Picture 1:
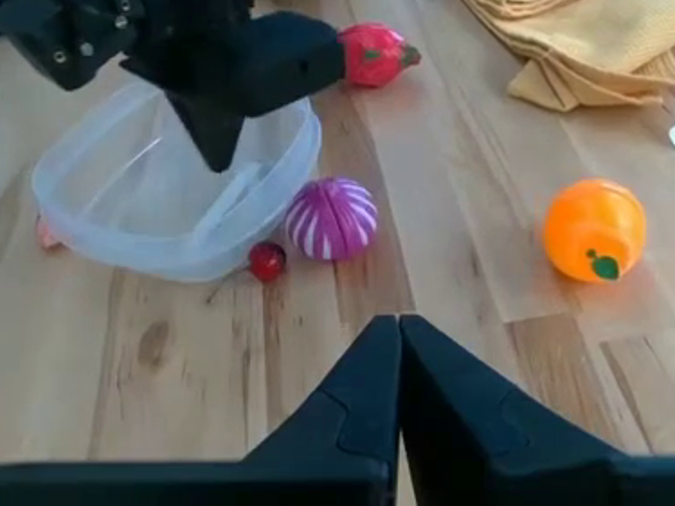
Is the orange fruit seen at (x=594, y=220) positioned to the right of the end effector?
yes
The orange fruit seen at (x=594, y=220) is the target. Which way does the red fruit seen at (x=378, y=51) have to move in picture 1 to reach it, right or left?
right
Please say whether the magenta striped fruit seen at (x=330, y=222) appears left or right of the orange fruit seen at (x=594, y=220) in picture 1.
left
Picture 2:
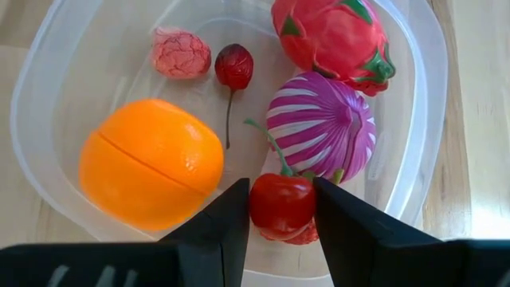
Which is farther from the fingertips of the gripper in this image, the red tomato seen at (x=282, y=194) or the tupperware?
tupperware
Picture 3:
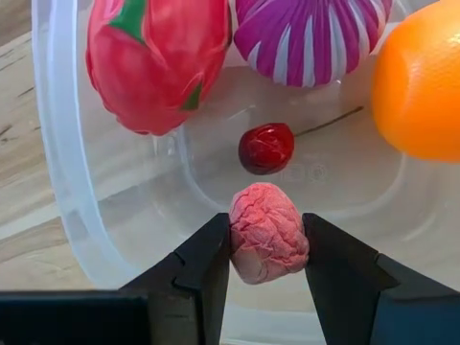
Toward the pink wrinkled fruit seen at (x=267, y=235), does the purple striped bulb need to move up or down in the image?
down
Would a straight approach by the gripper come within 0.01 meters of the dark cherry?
no
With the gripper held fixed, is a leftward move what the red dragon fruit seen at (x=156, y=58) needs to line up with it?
no
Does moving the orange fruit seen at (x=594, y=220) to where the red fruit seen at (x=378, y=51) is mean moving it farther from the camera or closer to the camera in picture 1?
farther
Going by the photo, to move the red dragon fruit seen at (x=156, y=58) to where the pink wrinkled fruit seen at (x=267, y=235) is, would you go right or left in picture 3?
right
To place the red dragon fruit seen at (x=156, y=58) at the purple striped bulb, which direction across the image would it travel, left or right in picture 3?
right
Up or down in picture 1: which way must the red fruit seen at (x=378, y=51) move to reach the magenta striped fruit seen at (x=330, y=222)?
down
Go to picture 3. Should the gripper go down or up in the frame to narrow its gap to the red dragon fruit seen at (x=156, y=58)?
up
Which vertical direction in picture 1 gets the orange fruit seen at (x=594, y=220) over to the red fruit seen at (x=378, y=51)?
up
